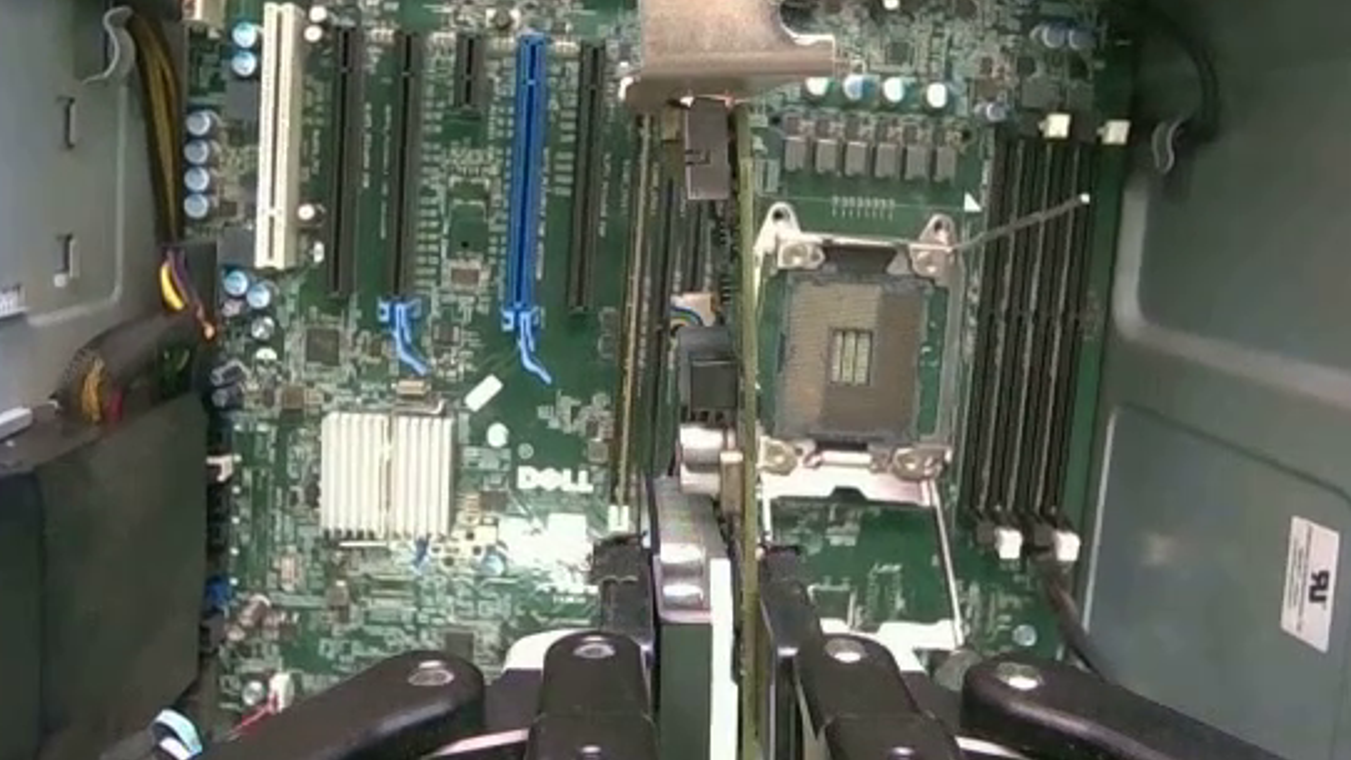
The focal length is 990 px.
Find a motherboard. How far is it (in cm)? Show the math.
Position in the image: (472, 260)
Edge pixels: (222, 302), (1107, 276)
Apparent size = sqrt((1107 - 222)**2 + (302 - 276)**2) = 885 px
True size ~ 30.5 cm
Depth = focal length * true size / apparent size = 990 * 30.5 / 885 = 34.1 cm
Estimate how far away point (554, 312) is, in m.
0.336
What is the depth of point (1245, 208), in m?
0.281
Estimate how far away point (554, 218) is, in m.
0.332
